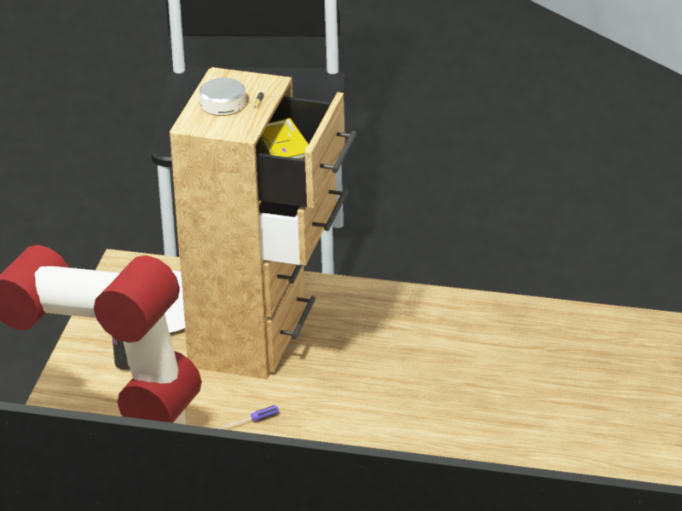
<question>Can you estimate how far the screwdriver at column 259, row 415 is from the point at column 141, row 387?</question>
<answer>1.1 ft</answer>
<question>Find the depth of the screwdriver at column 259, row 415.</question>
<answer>15.8 ft</answer>
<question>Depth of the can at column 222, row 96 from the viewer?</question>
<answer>15.4 ft</answer>
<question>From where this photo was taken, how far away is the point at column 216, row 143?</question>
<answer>15.3 ft</answer>
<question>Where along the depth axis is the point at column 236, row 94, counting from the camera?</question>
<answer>15.5 ft</answer>
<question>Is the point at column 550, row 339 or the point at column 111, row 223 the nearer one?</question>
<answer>The point at column 550, row 339</answer>
